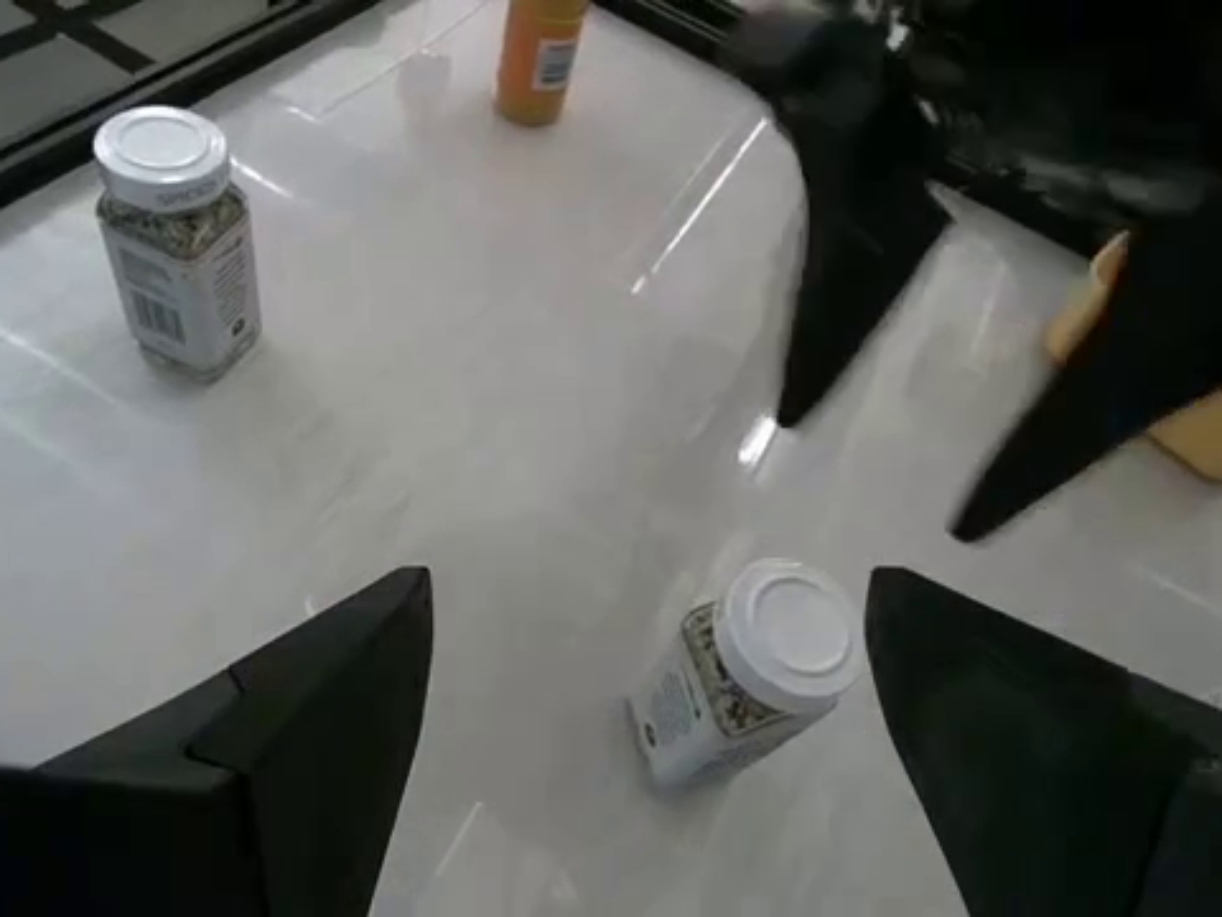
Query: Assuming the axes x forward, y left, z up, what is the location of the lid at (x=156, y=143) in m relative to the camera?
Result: (0.295, 0.154, 0.116)
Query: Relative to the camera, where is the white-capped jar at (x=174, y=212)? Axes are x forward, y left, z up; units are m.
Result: (0.297, 0.148, 0.092)
